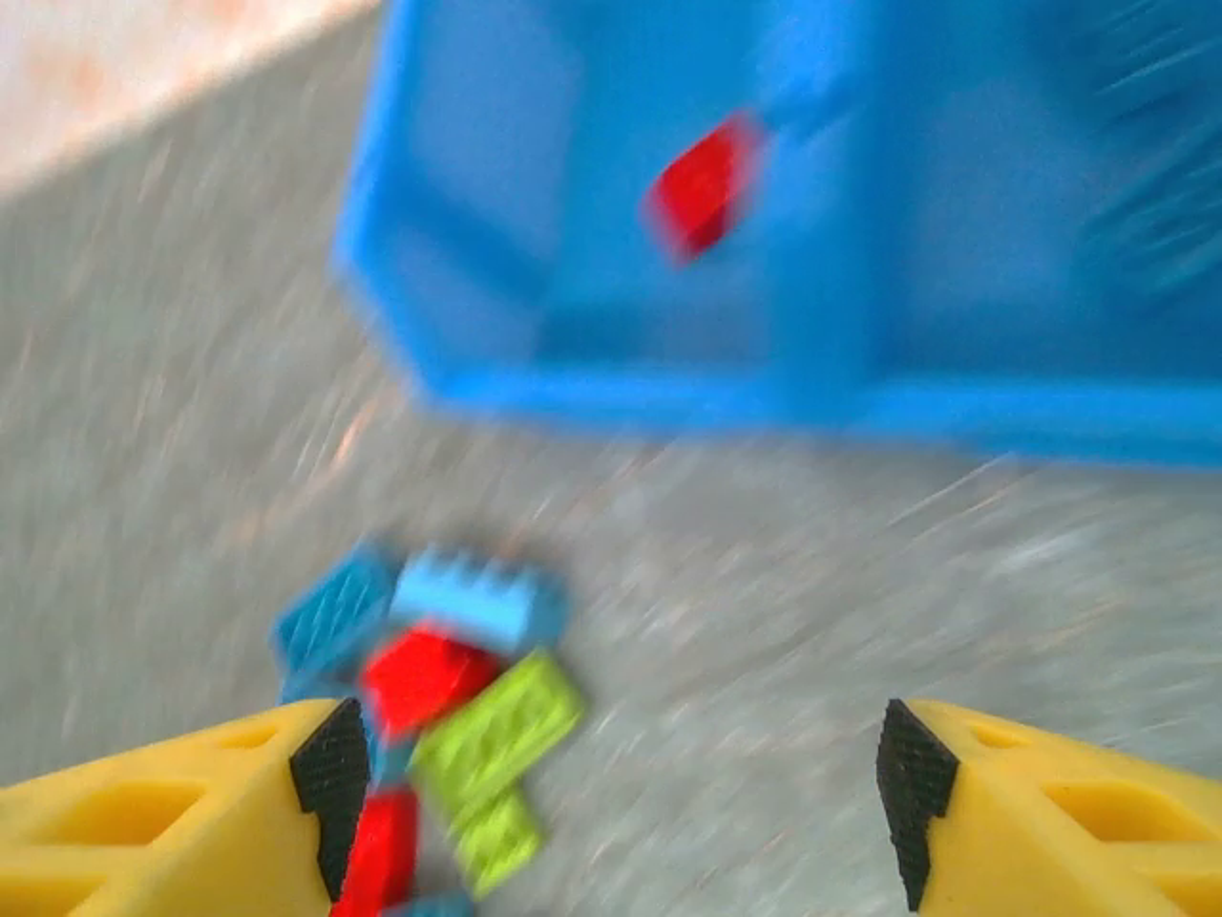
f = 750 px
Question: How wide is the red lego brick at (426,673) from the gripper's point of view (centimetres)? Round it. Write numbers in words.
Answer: five centimetres

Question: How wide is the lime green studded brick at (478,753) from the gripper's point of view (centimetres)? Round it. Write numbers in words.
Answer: three centimetres

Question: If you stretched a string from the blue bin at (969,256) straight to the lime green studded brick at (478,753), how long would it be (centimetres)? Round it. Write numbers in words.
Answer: twenty-six centimetres

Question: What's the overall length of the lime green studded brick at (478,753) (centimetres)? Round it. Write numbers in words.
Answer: eight centimetres

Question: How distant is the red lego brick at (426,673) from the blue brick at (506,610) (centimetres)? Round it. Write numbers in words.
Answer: four centimetres

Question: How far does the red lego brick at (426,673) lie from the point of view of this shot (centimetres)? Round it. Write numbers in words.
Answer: twenty-nine centimetres

